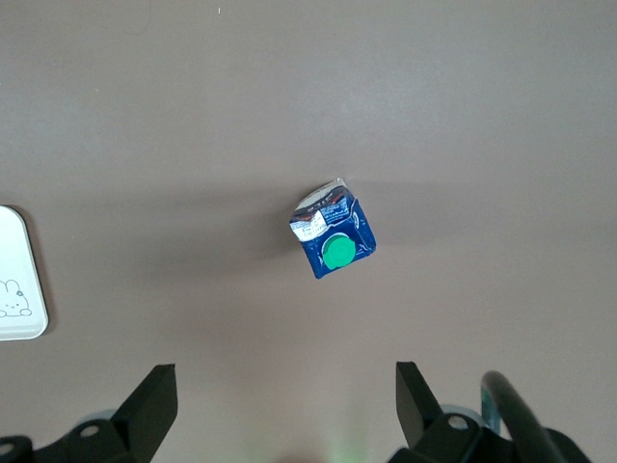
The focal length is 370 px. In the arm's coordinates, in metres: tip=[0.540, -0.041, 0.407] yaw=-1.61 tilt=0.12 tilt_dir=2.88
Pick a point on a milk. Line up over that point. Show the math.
Milk: pixel (332, 241)
Spot straight below the gripper: (303, 245)
Error right in the image ≈ 0.028 m
Error up in the image ≈ 0.004 m
Image right, in the arm's axes = (cos(yaw), sin(yaw)) = (cos(-1.61), sin(-1.61)) = (-0.039, -0.999)
Image up, in the arm's axes = (-sin(yaw), cos(yaw)) = (0.999, -0.039)
Move = error right × image right + error up × image up = 0.028 × (-0.039, -0.999) + 0.004 × (0.999, -0.039) = (0.003, -0.028) m
Target = tip + move = (0.540, -0.041) + (0.003, -0.028) = (0.543, -0.069) m
Length of the move = √(0.003² + (-0.028)²) = 0.028 m
Already lined up (within 0.02 m)? 0.028 ≥ 0.02, so no
